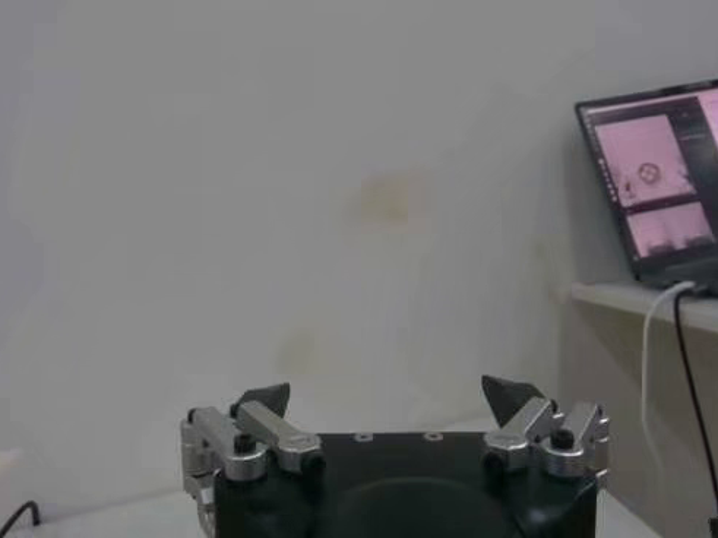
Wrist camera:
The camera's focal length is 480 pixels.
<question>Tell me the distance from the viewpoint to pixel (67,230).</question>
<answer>57.2 centimetres.</answer>
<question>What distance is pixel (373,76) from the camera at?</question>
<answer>63.0 centimetres.</answer>
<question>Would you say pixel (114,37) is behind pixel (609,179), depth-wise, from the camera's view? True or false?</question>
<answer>False.</answer>
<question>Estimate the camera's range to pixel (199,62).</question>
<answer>58.5 centimetres.</answer>
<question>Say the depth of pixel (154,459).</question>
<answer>60.8 centimetres.</answer>
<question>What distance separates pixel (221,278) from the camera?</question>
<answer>60.9 centimetres.</answer>
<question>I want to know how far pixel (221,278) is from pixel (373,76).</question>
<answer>32.5 centimetres.</answer>
